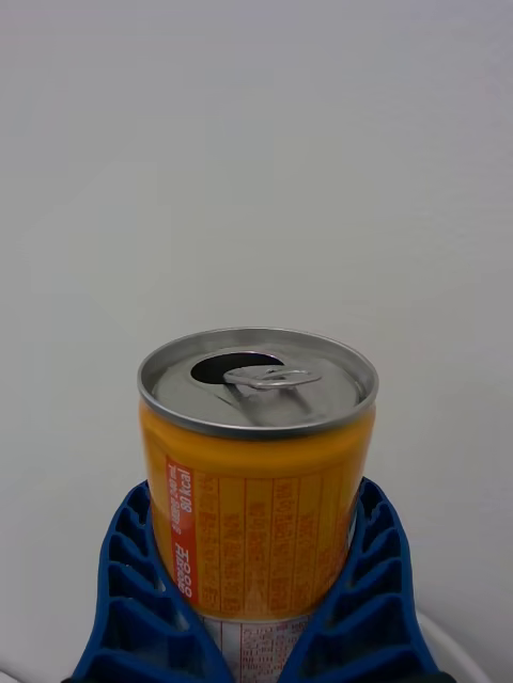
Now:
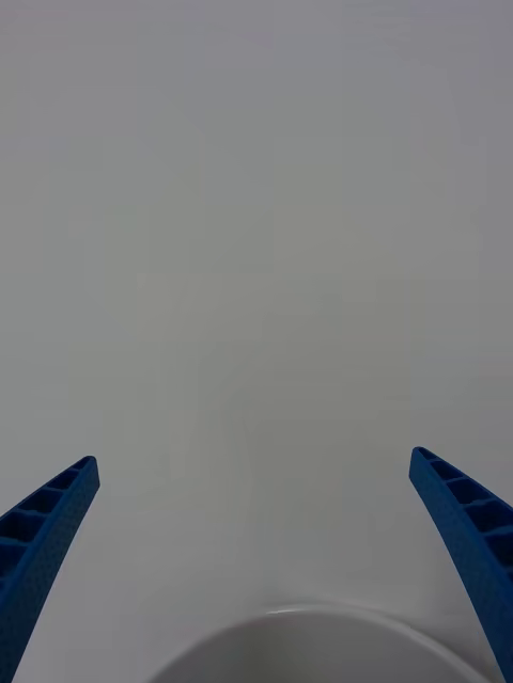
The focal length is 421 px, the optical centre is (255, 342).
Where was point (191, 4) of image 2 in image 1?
out of view
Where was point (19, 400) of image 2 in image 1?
out of view
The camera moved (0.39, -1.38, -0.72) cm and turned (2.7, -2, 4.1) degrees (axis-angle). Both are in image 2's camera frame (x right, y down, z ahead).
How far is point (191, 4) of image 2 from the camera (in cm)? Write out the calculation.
Match in image 1: out of view, so can't triangulate
Depth ≈ 27.8 cm
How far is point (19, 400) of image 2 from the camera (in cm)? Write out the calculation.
Match in image 1: out of view, so can't triangulate
Depth ≈ 34.8 cm
